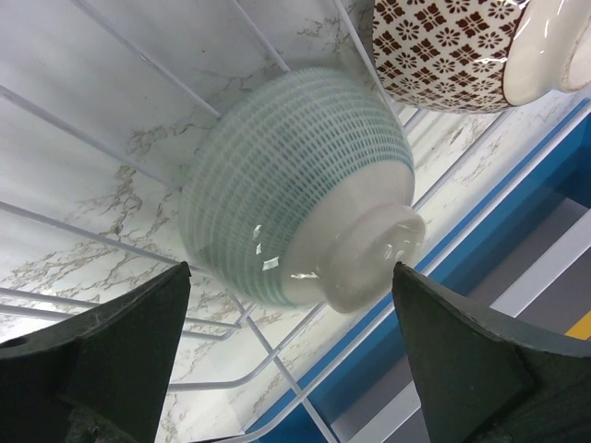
Does reaching the beige lattice bowl at [452, 46] mean moving the hand left or right?
Answer:
right
How far are the tips of the gripper jaws from the pale green bowl at [295, 185]? (in m)
Answer:
0.042 m
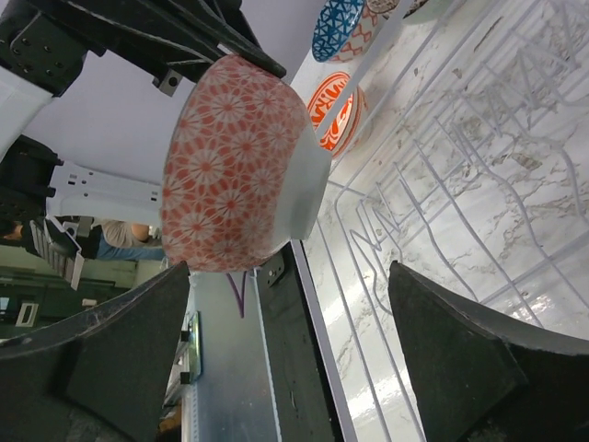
Does reaching the orange bowl at [346, 122] mean moving the hand left or right?
Answer:
right
